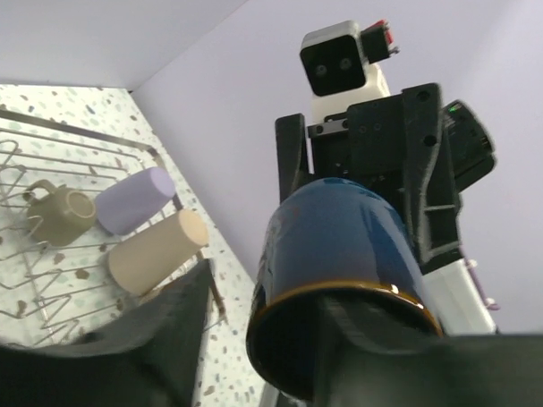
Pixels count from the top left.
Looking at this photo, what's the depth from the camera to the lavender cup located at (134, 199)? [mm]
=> 506 mm.
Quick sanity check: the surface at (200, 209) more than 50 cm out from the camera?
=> Yes.
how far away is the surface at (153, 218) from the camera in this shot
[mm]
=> 676 mm.
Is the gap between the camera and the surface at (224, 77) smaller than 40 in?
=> Yes.
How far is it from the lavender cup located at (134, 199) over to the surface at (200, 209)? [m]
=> 0.357 m.
